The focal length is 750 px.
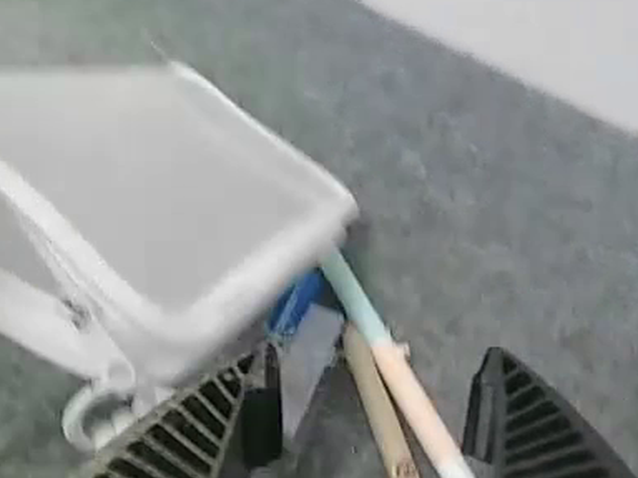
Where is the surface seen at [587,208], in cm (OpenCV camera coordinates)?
(14.8, -1.7, 40.9)

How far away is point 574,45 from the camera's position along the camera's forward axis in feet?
1.505

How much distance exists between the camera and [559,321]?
350 mm

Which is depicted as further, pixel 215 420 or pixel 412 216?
pixel 412 216

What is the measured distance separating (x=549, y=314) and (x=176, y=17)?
30.1cm

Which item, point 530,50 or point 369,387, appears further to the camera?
point 530,50

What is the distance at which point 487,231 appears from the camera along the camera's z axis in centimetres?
38.6

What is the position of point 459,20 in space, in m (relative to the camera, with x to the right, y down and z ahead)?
(0.094, -0.147, 0.496)

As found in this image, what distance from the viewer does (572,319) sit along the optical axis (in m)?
0.352

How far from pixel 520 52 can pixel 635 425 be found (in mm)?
261

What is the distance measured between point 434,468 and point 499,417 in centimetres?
19.8

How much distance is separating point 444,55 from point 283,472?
31.5cm

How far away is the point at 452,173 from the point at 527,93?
4.12 inches

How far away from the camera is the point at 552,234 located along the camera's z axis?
39.0 centimetres

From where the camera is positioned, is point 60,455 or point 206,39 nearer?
point 60,455

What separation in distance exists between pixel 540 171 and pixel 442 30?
140 millimetres

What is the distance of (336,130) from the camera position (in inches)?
16.82

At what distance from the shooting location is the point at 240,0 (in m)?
0.511

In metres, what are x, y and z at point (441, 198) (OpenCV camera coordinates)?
(0.066, -0.022, 0.399)

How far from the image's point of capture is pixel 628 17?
431mm

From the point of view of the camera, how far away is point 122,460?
0.093 metres

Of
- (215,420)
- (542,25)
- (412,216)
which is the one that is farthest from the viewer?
(542,25)

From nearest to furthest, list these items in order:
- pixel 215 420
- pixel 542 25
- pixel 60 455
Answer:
pixel 215 420, pixel 60 455, pixel 542 25
